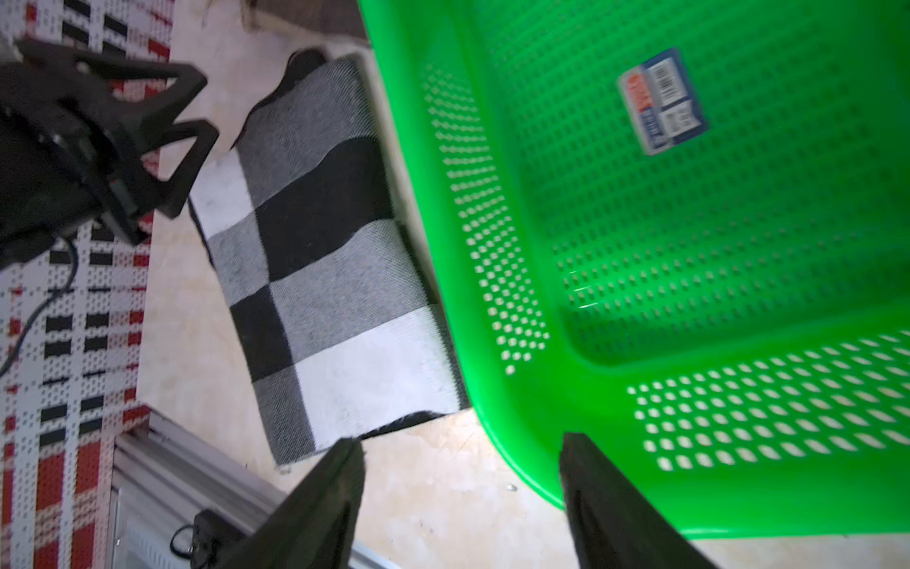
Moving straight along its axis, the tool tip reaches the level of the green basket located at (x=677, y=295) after 4.6 in.
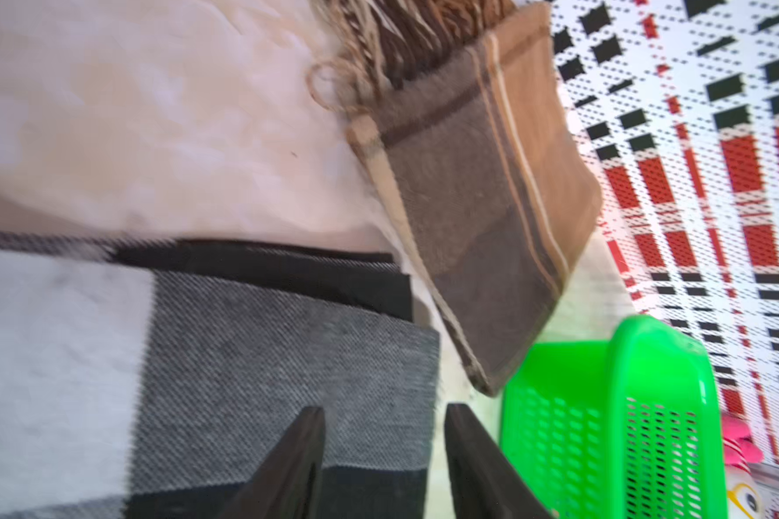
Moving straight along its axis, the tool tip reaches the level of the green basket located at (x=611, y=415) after 2.1 in.
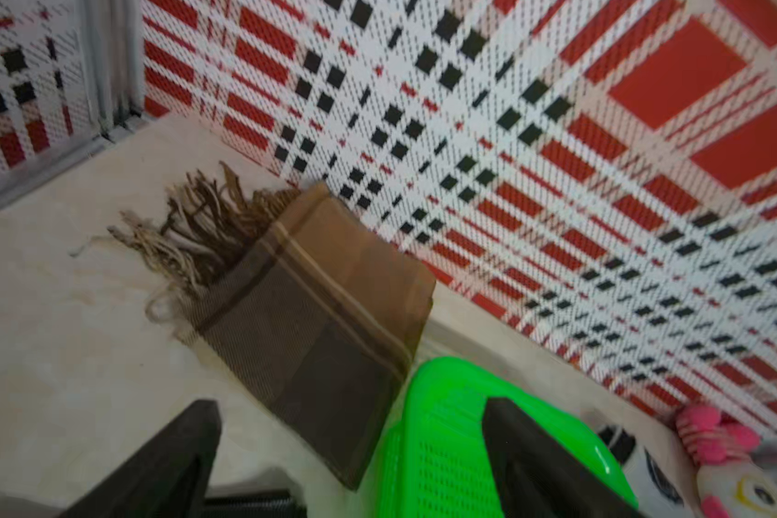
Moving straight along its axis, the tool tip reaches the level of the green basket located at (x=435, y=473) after 4.9 in.
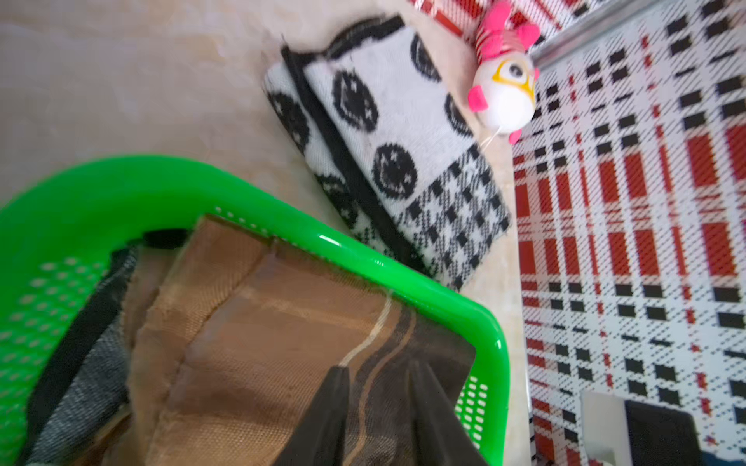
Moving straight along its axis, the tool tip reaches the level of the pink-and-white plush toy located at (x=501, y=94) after 15.3 in.
